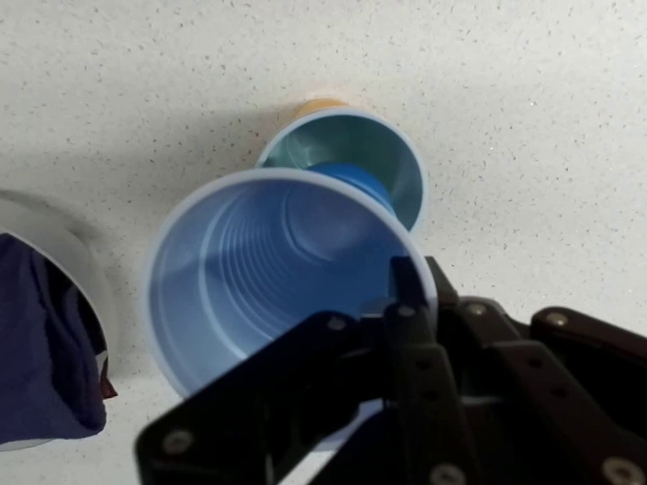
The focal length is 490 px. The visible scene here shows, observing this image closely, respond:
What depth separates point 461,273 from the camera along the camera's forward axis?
0.425 meters

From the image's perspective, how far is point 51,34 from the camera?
333 mm

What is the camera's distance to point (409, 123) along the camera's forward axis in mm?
369

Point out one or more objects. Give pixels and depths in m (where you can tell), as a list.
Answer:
- blue cup [256,263]: 0.223 m
- teal cup [354,139]

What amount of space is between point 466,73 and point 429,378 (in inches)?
12.25

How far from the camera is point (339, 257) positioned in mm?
254

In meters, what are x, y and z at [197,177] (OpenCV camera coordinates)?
(-0.097, -0.050, 0.380)

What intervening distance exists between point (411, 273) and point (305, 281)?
97 mm

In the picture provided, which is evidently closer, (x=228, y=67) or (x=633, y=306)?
(x=228, y=67)

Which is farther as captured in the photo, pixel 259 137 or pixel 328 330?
pixel 259 137

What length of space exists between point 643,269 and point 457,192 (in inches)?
7.34

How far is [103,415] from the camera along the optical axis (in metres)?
0.345

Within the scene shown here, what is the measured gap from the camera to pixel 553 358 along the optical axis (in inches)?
3.88

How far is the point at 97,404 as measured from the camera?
343mm

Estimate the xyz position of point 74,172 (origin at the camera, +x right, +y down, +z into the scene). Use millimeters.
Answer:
(-189, -53, 375)

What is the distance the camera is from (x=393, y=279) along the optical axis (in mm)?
152

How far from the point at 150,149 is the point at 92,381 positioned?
0.172 metres

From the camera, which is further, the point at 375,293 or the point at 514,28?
the point at 514,28
